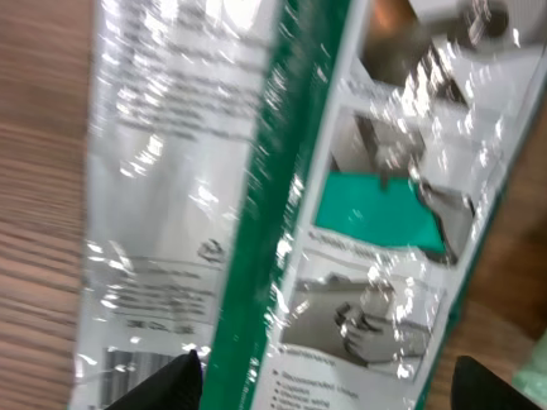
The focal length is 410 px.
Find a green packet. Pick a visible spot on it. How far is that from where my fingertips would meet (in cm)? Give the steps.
Where the fingertips would meet: at (325, 374), depth ≈ 9.5 cm
Green packet: at (306, 136), depth ≈ 13.2 cm
Forward = object depth - fingertip depth = 13.2 - 9.5 = 3.7 cm
Right of the fingertips ≈ -0.6 cm
Down from the fingertips ≈ -6.3 cm
Total distance = √(forward² + right² + down²) = √(3.7² + (-0.6)² + (-6.3)²) = 7.3 cm
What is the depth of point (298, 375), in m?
0.163
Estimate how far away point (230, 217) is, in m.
0.140
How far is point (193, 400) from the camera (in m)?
0.091
